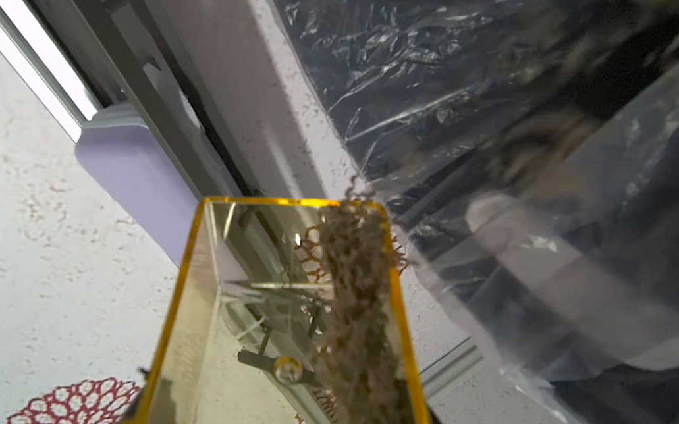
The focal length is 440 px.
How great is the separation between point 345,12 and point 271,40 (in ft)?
0.668

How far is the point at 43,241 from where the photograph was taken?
1.122 ft

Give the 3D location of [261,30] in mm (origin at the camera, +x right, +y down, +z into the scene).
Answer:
(-66, -141, 350)

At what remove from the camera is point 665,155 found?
0.144 meters

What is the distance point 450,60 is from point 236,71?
22.9cm

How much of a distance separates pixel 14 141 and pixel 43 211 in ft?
0.201

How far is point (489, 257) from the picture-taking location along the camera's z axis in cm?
17.3

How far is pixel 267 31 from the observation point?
0.353m

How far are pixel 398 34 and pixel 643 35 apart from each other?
8.6 cm

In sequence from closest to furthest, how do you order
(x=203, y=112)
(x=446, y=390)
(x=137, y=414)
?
(x=137, y=414) → (x=203, y=112) → (x=446, y=390)

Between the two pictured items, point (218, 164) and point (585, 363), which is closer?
point (585, 363)

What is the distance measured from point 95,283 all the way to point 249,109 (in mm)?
209

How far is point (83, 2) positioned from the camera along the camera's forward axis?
16.1cm

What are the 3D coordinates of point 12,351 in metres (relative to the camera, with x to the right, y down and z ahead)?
(-0.303, 0.120, 0.384)

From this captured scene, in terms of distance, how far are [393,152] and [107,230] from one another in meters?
0.290

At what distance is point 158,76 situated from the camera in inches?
8.22

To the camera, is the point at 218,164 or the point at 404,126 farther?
the point at 218,164

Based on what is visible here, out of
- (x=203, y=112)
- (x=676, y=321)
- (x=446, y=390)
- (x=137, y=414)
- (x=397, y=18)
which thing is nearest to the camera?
(x=137, y=414)

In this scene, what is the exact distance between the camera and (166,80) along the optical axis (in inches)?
8.45

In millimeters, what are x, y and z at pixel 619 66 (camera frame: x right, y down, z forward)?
(102, -52, 177)

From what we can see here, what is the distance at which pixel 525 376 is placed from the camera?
0.505 feet

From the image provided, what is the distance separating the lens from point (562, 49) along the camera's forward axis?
0.176 meters

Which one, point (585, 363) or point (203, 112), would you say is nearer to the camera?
point (585, 363)
